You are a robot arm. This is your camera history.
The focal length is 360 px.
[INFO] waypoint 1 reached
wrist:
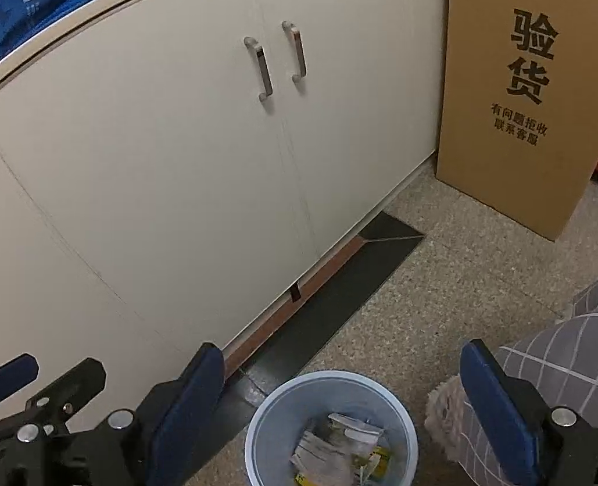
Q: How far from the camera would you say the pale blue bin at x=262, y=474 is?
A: approx. 45.5 cm
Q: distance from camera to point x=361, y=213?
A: approx. 91.2 cm
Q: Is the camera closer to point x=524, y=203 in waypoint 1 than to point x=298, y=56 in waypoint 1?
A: no
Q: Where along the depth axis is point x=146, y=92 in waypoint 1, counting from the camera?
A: approx. 38.2 cm
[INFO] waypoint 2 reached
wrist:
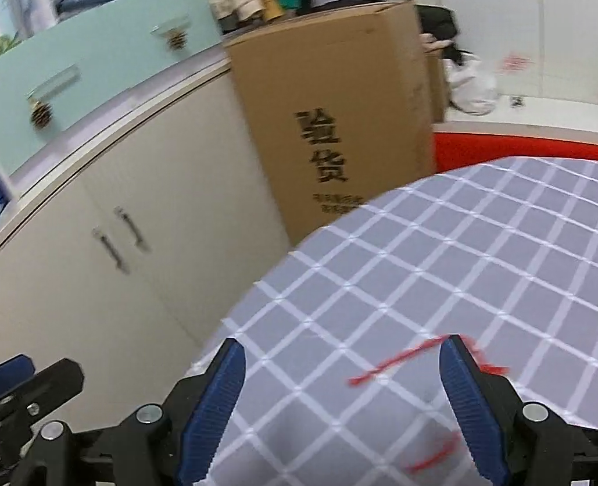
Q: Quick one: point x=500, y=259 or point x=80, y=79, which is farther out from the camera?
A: point x=80, y=79
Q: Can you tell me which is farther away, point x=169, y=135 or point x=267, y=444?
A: point x=169, y=135
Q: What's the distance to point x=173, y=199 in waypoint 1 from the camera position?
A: approx. 49.4 cm
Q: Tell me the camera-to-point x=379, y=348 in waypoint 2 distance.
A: approx. 20.3 cm
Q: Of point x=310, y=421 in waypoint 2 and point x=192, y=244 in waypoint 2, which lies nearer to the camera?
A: point x=310, y=421 in waypoint 2
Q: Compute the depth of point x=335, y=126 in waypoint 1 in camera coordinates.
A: approx. 66.0 cm
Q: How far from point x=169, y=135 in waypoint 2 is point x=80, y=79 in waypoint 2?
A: approx. 26.8 cm
